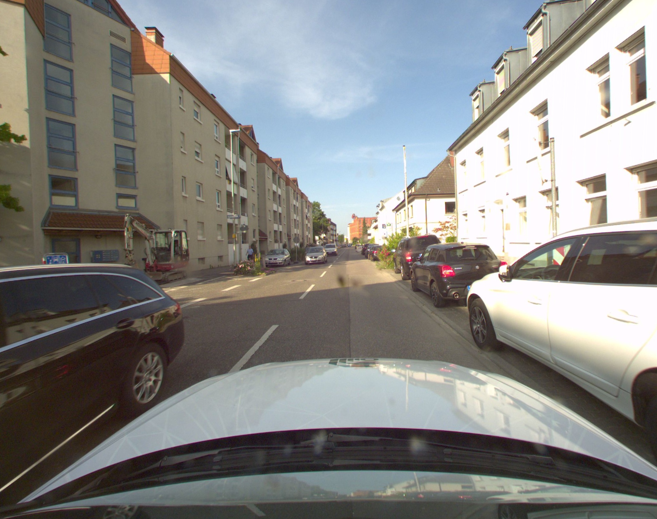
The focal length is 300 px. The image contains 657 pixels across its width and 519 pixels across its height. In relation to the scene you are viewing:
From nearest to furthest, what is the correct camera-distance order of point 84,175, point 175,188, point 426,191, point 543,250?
point 543,250 < point 84,175 < point 175,188 < point 426,191

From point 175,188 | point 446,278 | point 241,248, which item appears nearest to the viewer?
point 446,278

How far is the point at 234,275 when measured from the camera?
687 inches

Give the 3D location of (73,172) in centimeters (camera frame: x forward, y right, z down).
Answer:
(1636, -1305, -443)

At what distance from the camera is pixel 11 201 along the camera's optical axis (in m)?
12.7

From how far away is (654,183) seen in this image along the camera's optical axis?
22.3 feet

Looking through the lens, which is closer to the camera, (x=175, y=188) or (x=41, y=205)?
(x=41, y=205)

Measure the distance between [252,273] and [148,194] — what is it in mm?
7949

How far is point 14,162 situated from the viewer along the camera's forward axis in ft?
44.1

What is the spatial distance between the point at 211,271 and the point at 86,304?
17.7 meters

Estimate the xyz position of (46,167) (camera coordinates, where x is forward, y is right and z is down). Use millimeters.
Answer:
(15470, -13532, -4443)

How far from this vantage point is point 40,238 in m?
14.5

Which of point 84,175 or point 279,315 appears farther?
point 84,175

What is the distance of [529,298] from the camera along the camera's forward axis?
2907 millimetres

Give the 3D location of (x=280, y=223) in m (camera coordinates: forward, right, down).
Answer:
(47.64, -7.35, -5.62)

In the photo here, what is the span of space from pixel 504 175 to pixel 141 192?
20033 mm

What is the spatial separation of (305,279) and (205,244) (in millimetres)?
11844

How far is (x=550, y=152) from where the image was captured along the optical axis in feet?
19.8

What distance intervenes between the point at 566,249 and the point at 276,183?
44363mm

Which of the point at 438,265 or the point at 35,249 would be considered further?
the point at 35,249

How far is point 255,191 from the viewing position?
1361 inches

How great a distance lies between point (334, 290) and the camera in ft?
33.6

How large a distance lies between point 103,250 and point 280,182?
106 ft
